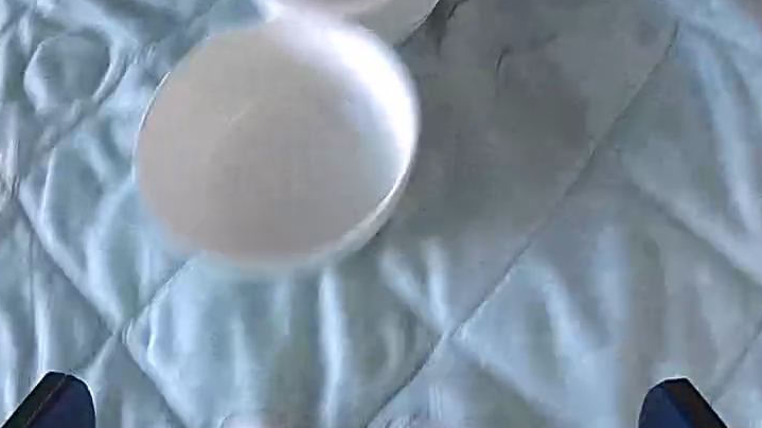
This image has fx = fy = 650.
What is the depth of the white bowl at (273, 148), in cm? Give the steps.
Real size ~ 11.2 cm
Edge pixels: (156, 94), (402, 187)
Size in the image = sqrt((402 - 156)**2 + (187 - 94)**2) = 263 px
Depth = focal length * real size / size in the image = 650 * 11.2 / 263 = 27.7 cm
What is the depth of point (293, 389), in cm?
25.5
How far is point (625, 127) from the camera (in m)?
0.286
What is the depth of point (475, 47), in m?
0.314
